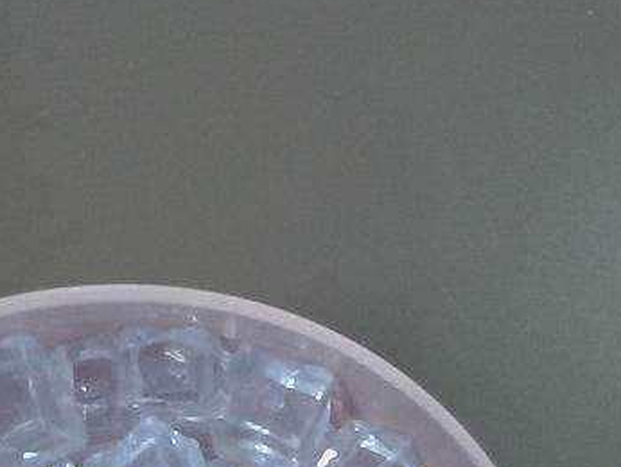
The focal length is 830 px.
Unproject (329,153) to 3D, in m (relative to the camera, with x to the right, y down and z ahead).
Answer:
(0.006, -0.026, 0.277)

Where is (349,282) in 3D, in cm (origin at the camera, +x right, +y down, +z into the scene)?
(1.3, 1.6, 27.7)

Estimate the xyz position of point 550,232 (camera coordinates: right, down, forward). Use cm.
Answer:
(8.5, 0.0, 30.1)

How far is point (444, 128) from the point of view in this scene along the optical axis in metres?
0.291

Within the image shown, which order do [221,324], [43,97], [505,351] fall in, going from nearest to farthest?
[221,324], [43,97], [505,351]

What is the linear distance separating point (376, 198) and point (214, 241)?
5.7cm

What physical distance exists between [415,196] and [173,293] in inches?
5.50

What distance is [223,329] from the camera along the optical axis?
187 millimetres

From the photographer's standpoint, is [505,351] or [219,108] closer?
[219,108]

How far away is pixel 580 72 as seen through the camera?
12.18 inches

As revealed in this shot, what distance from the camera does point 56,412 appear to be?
18.2cm

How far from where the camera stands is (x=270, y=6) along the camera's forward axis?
275 mm

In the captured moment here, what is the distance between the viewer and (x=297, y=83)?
27.6 cm

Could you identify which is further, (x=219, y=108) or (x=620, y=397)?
(x=620, y=397)

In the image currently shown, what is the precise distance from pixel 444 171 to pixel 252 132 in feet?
0.226

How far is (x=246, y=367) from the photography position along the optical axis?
191mm

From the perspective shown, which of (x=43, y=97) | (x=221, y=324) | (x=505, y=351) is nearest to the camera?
(x=221, y=324)

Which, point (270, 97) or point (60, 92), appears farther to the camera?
point (270, 97)

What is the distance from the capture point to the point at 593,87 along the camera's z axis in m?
0.311

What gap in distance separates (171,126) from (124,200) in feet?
0.091

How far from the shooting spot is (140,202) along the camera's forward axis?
258 millimetres

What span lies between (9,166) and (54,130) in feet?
0.056

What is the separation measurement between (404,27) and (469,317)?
4.01 inches
